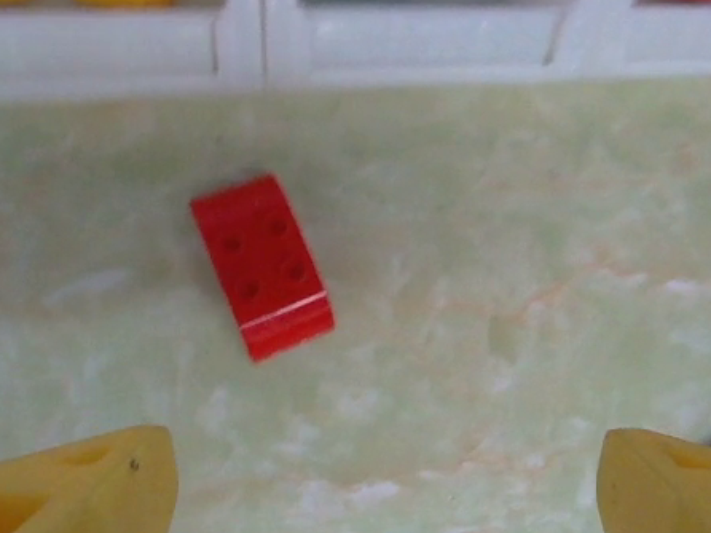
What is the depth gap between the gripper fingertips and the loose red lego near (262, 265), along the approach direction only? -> Approximately 109 mm.
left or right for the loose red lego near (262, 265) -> Left.
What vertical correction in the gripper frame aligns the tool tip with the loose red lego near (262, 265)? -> 43 mm down.
